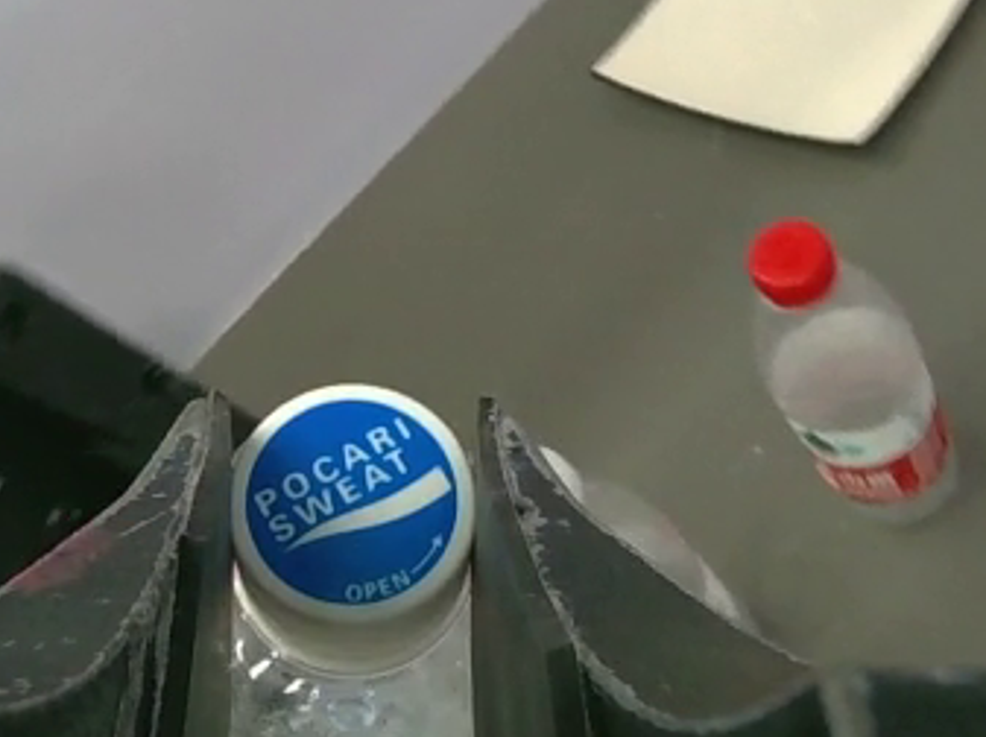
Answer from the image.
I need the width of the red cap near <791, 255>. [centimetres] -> That'd be about 3.2 cm.
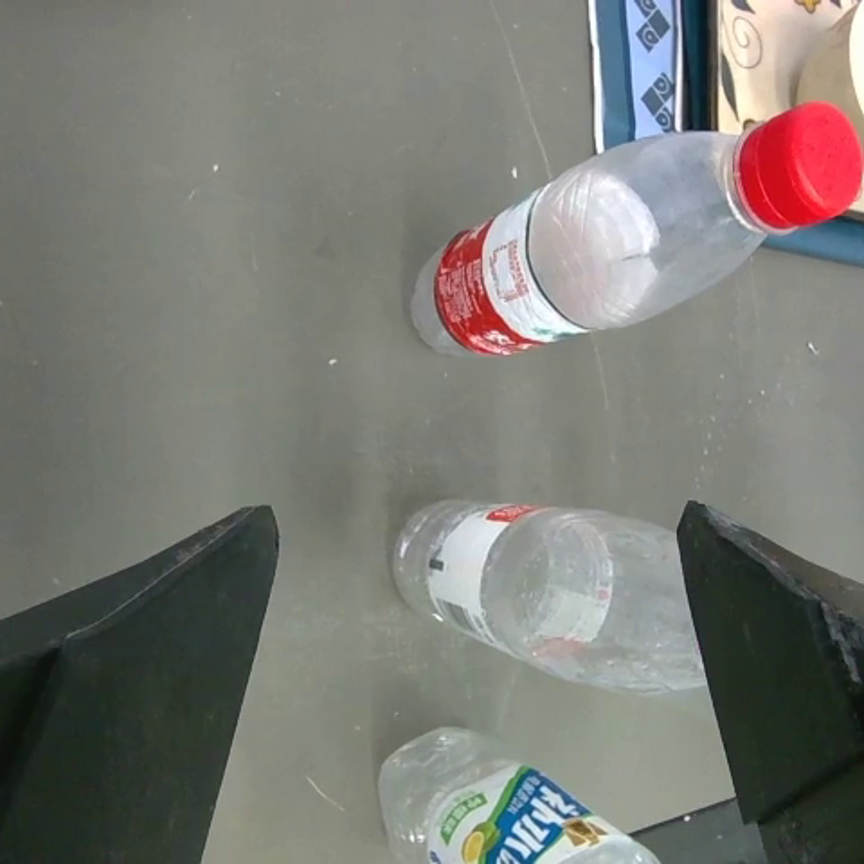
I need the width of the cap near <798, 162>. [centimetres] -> That'd be about 3.4 cm.
